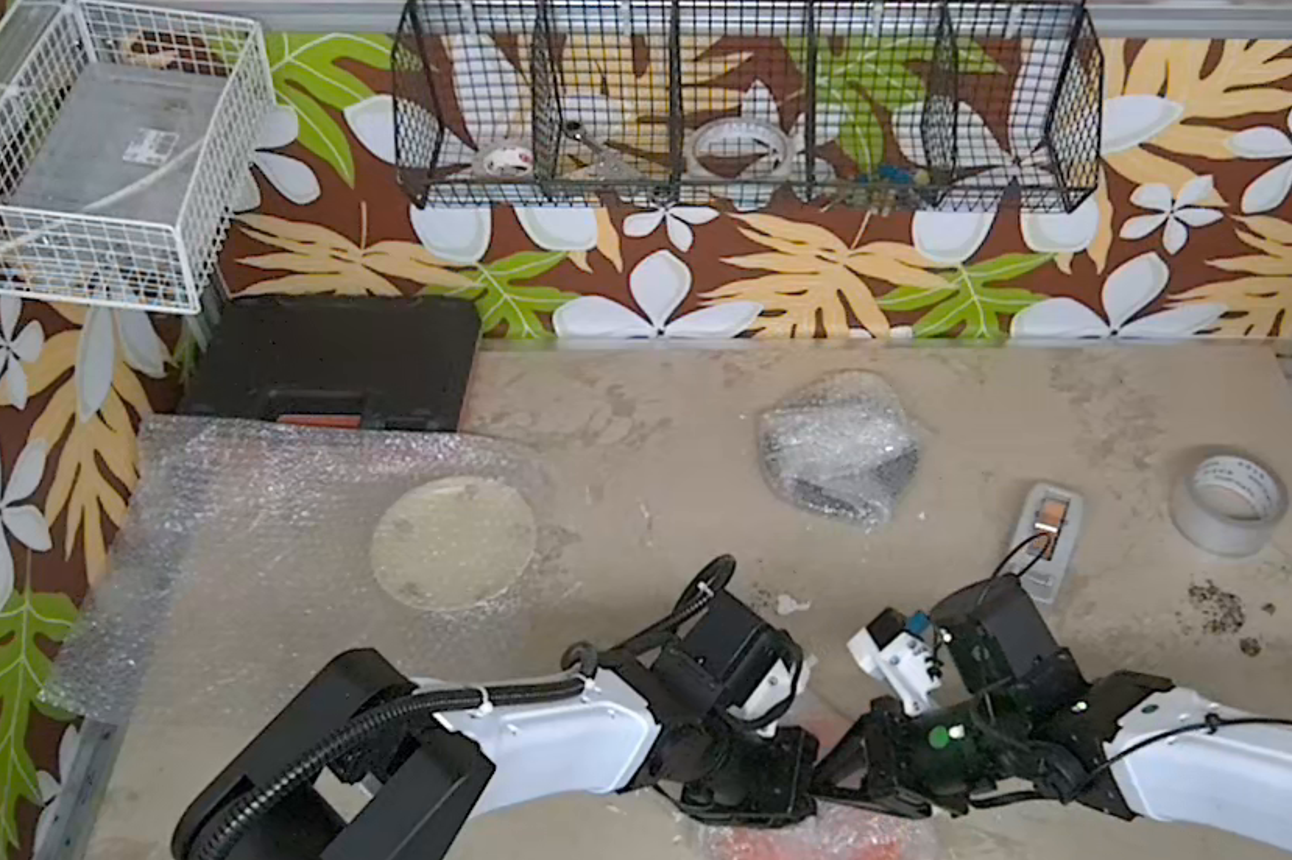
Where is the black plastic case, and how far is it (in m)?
(367, 360), 1.210 m
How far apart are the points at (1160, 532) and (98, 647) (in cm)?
96.1
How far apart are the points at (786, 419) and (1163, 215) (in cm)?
43.1
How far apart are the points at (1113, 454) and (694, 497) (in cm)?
42.3
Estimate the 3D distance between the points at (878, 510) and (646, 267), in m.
0.359
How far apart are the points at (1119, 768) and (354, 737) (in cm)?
41.6
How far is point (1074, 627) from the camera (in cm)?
101.3
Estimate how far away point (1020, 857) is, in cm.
88.6
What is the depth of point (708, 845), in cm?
86.4
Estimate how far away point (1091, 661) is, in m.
0.997
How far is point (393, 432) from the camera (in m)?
1.088
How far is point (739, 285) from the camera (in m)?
1.217
